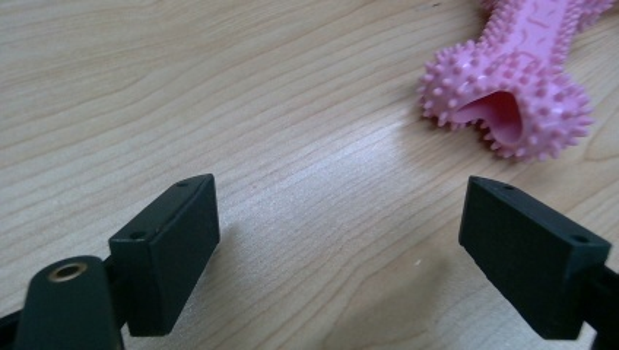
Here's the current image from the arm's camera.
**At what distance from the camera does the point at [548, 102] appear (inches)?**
It's about 4.1 inches away.

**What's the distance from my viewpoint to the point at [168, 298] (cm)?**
Approximately 6.5 centimetres.

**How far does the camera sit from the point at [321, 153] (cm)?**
I'd say 12.5 centimetres.

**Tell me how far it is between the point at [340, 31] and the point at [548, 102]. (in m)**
Just about 0.098 metres.

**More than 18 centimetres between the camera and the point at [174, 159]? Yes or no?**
No

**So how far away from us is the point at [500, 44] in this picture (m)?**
Estimated at 0.119 metres.

